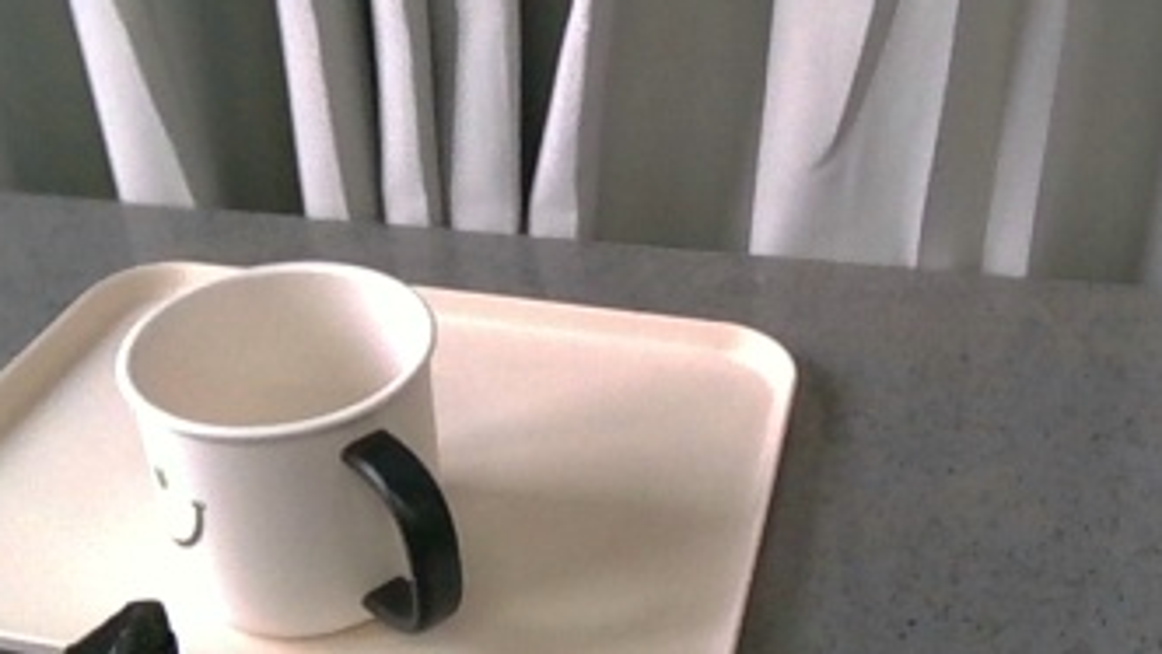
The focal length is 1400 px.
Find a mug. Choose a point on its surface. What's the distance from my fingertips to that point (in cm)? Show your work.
Where the fingertips would meet: pixel (751, 651), depth ≈ 10.0 cm
Mug: pixel (278, 375), depth ≈ 46.0 cm
Forward = object depth − fingertip depth = 46.0 − 10.0 = 36.0 cm
Right of the fingertips ≈ -12.8 cm
Down from the fingertips ≈ -1.0 cm
Distance = √(forward² + right² + down²) = √(36.0² + (-12.8)² + (-1.0)²) = 38.2 cm
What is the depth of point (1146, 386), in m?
0.55
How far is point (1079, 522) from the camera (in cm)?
48.0
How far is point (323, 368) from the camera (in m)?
0.46
